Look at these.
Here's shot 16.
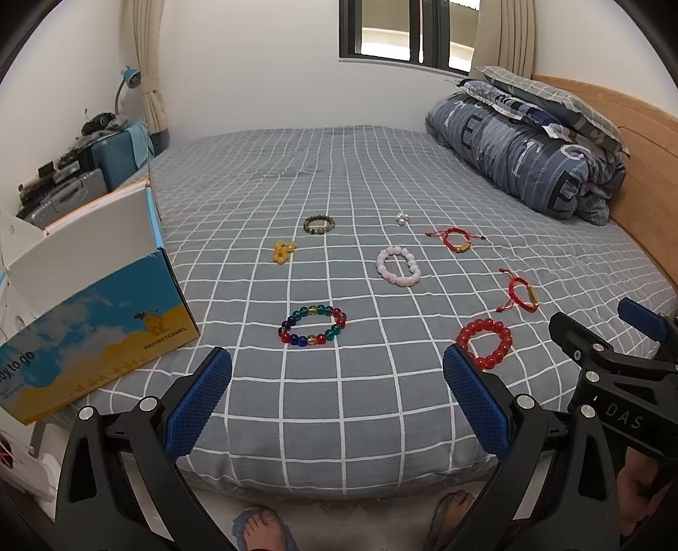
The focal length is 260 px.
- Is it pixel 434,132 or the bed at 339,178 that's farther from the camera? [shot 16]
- Pixel 434,132
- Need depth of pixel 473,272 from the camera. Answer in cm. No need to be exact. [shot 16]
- 35 centimetres
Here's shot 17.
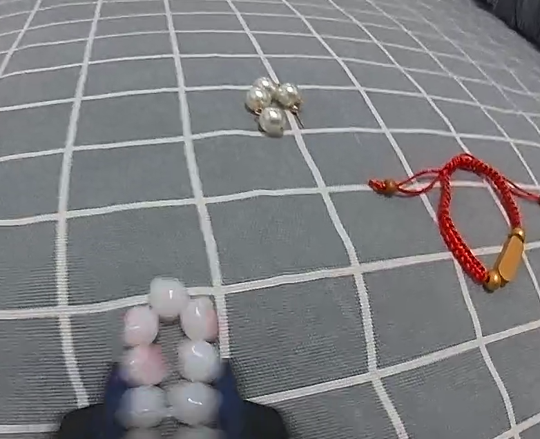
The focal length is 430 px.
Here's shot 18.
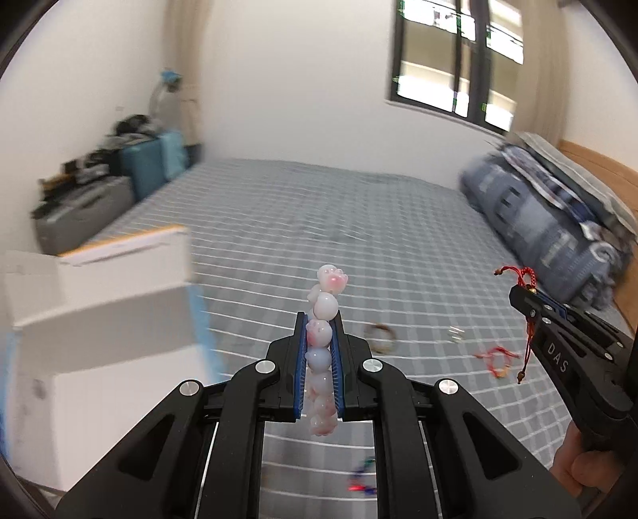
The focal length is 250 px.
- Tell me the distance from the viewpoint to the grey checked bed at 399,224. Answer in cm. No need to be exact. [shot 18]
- 82 centimetres
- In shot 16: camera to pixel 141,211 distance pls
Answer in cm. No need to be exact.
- 32 centimetres
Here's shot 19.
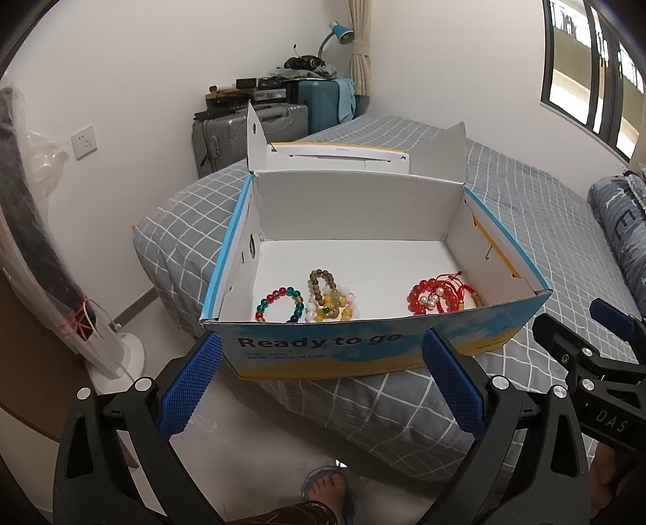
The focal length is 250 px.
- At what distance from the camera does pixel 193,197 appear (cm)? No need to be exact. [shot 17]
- 15 centimetres
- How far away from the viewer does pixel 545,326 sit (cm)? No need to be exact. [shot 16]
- 26 centimetres
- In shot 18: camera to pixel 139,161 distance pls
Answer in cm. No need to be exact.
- 77 centimetres
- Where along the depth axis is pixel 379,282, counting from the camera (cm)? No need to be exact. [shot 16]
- 33 centimetres
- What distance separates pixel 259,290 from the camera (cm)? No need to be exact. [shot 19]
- 32 centimetres
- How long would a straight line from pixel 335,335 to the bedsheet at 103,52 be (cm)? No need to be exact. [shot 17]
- 19 centimetres
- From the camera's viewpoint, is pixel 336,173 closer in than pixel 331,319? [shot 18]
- No
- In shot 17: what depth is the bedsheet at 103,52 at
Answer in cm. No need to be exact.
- 22 centimetres
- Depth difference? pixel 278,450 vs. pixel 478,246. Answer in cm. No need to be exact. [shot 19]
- 27 centimetres
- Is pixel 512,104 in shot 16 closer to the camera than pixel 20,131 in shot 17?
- No
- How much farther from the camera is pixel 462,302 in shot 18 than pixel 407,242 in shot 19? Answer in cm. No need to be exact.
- 7 centimetres
